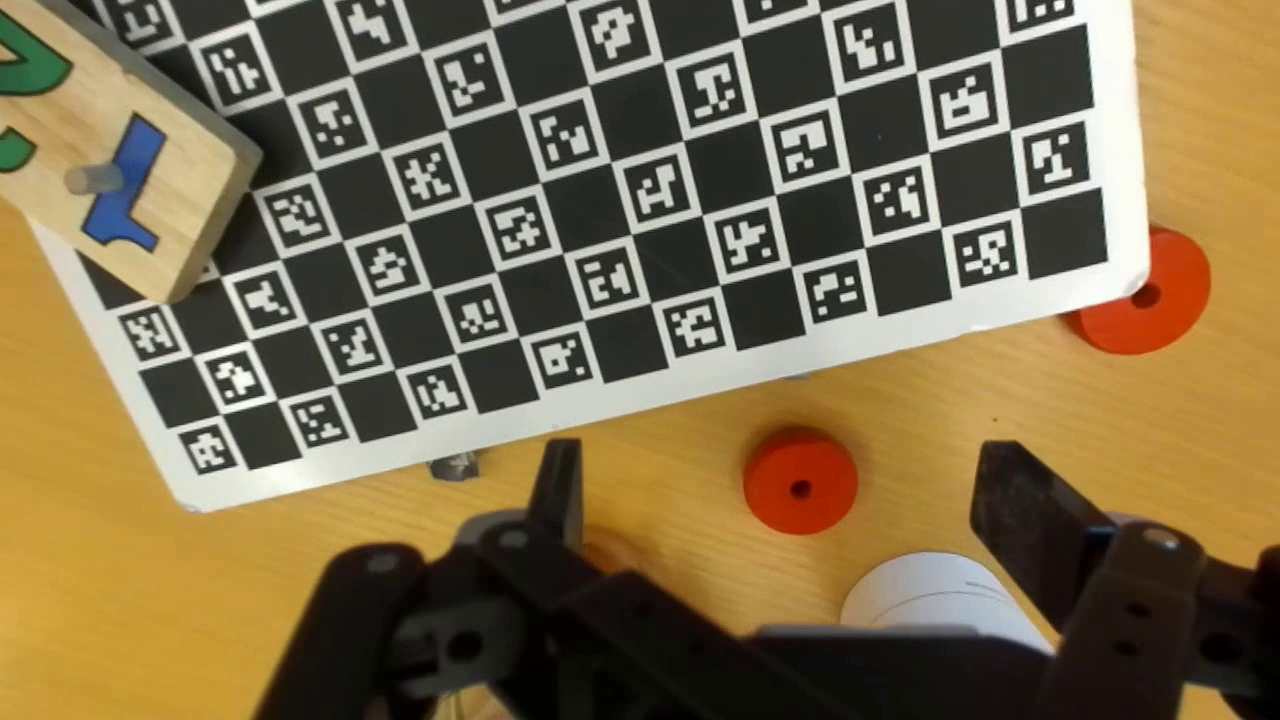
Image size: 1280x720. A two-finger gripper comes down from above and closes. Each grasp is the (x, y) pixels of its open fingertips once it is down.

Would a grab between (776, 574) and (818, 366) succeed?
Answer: Yes

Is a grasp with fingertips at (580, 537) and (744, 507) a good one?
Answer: No

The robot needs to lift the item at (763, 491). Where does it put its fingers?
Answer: [[712, 496], [886, 456]]

